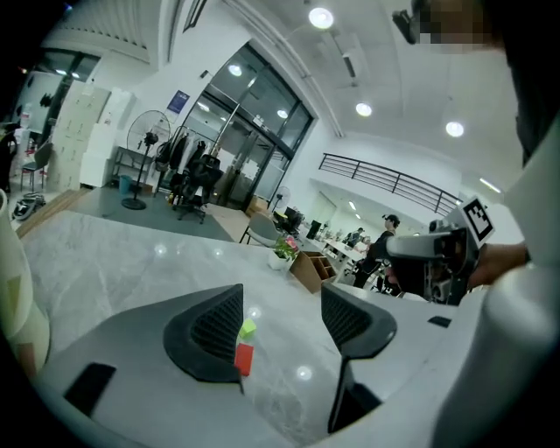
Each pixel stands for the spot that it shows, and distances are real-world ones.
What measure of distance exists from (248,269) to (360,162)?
545.1 centimetres

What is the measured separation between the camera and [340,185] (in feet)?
15.346

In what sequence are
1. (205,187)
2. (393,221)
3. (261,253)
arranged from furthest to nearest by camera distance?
(205,187) > (393,221) > (261,253)

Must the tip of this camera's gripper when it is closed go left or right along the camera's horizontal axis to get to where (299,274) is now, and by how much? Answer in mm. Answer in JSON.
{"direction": "right", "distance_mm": 63}

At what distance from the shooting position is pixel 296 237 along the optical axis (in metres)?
4.619

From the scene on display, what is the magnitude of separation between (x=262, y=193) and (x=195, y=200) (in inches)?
111.69

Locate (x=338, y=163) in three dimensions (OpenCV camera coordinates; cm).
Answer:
(219.6, -239.6, 490.6)

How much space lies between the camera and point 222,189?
3.515 metres

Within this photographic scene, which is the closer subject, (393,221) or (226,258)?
(226,258)

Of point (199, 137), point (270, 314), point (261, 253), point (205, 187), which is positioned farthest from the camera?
point (199, 137)

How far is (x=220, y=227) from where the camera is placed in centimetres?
242.7

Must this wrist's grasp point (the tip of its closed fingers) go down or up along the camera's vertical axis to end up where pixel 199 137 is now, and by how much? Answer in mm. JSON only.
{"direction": "up", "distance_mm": 1897}

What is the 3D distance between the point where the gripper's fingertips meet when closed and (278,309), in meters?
0.328

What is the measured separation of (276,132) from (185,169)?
3.041 metres

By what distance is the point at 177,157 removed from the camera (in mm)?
2106

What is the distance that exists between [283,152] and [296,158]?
51.2 centimetres

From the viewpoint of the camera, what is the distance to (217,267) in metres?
0.400

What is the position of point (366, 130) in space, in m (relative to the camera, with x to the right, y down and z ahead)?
(3.310, -3.689, 4.206)

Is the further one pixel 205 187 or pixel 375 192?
pixel 375 192

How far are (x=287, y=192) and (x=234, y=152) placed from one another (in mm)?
2148

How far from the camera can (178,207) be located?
216.0cm

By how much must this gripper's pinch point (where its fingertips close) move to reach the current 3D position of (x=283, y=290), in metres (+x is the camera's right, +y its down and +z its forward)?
(-0.012, 0.201, 0.345)

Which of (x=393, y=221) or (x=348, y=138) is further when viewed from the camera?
(x=348, y=138)

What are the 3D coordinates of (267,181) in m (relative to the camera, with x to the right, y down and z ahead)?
(-0.586, -1.415, 4.483)

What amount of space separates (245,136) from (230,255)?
3.821 metres

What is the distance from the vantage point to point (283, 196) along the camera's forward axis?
4.569 metres

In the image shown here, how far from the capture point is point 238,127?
117.40 inches
